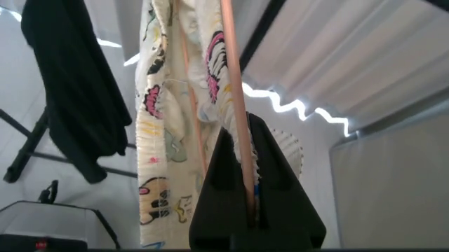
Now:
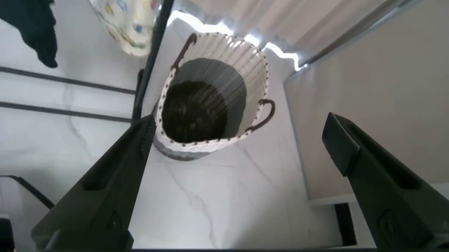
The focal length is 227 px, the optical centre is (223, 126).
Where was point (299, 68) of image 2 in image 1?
[349, 134]
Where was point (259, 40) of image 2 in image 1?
[307, 106]
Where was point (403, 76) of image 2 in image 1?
out of view
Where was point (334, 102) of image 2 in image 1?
[380, 186]
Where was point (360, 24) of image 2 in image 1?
[420, 104]
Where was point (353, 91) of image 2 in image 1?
[402, 180]
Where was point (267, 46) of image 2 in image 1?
[316, 111]
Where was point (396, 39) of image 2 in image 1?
out of view
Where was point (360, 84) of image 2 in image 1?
[411, 175]
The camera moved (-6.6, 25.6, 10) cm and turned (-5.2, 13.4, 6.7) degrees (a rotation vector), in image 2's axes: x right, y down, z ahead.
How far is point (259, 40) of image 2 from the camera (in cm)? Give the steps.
Same point in image 1: (307, 106)
Lens distortion: small
Without the rotation = (307, 106) rotated by (5.2, -13.4, -6.7) degrees = (247, 80)
Parallax in y = 80 - 40 = 40 px
Pixels from centre = 80 - 126 = -46 px
Depth = (focal length * move down - pixels from centre * move ahead) / parallax = (227 * 25.6 - (-46) * 10) / 40 = (5811.2 - (-460)) / 40 = 6271.2 / 40 = 156.8 cm
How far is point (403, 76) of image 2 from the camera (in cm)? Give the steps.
Same point in image 1: out of view, so can't triangulate
Estimated depth ≈ 101.2 cm
